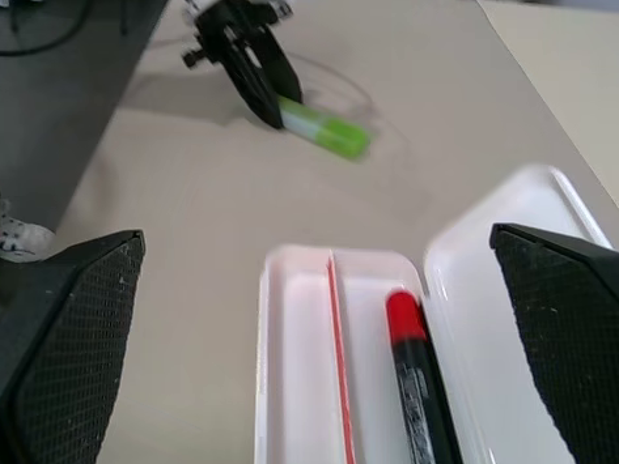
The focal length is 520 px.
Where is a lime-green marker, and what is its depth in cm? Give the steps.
Pixel: (343, 137)
Edge pixels: (281, 113), (365, 147)
Span in the image = √((365 − 281)² + (147 − 113)²) = 91 px
True span ≈ 7.1 cm
Distance from the camera = focal length × true span / span in the image = 520 × 7.1 / 91 = 40.6 cm
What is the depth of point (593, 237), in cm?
21.3
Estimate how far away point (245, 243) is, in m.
0.323
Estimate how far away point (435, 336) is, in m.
0.268
